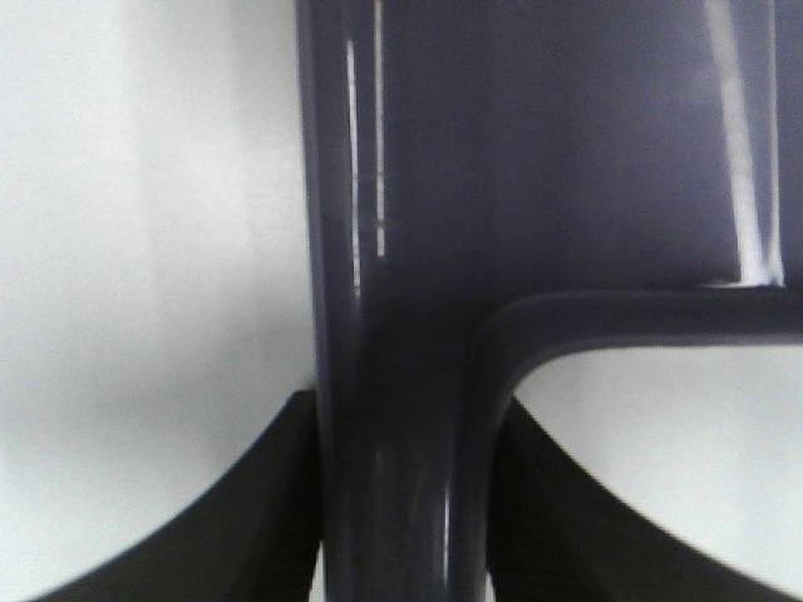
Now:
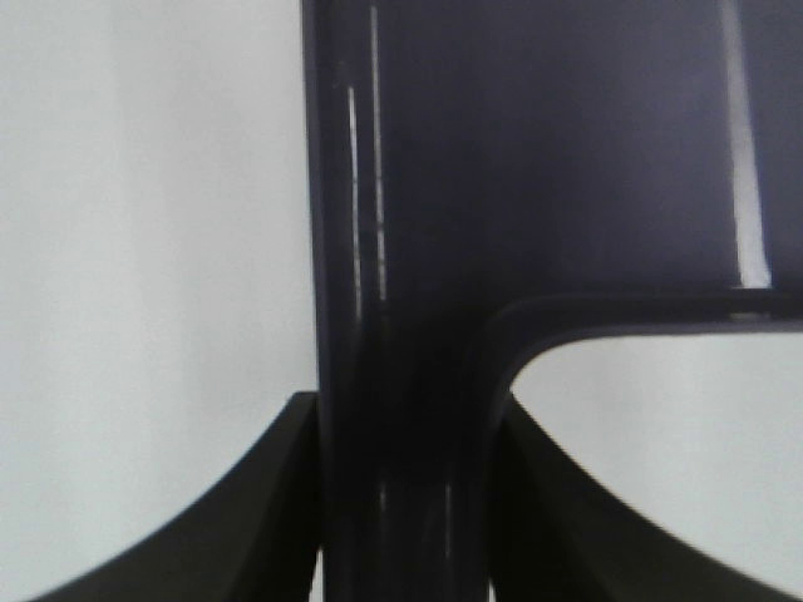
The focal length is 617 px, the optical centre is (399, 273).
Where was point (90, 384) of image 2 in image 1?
out of view
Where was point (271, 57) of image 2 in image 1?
out of view
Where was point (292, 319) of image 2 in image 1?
[170, 247]
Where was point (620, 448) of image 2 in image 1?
[796, 440]
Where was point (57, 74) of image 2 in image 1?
out of view
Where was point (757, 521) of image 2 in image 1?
out of view
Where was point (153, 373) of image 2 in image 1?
out of view
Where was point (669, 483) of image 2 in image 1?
out of view
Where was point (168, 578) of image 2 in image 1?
on the gripper
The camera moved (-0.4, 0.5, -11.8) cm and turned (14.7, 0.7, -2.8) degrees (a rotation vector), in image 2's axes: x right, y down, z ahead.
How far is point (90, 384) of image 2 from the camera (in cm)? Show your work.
Match in image 1: out of view, so can't triangulate
Estimated depth ≈ 22.5 cm
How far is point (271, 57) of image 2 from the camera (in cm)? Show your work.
Match in image 1: out of view, so can't triangulate
Estimated depth ≈ 23.0 cm
